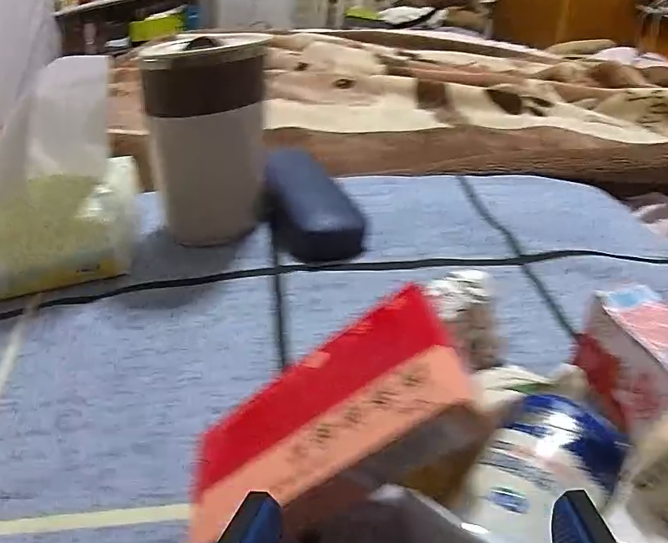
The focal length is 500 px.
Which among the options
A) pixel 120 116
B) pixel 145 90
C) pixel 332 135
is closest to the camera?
pixel 145 90

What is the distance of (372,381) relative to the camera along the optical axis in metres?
0.146

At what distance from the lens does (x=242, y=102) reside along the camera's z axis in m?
0.297

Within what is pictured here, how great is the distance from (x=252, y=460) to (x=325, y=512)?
0.034 metres

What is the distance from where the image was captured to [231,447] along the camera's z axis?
17.2 cm

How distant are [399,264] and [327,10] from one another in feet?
8.018

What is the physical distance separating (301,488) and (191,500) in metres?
0.072

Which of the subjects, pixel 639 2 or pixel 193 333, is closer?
pixel 193 333

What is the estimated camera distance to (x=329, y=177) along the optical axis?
0.377 metres

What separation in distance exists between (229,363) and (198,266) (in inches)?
3.70

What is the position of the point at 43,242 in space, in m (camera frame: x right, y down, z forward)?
(-0.185, -0.027, 0.282)

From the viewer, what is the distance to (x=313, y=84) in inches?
36.21

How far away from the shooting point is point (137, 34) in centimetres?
199.4

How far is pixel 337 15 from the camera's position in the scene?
2.371 m

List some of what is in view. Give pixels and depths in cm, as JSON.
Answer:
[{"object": "dark blue case", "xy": [313, 204], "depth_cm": 33.9}, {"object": "tissue pack", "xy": [43, 237], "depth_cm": 28.1}, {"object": "blue cloth table", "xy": [19, 433], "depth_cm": 20.4}]

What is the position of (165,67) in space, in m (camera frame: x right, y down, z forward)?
(-0.104, -0.125, 0.273)

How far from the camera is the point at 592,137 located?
75.6cm
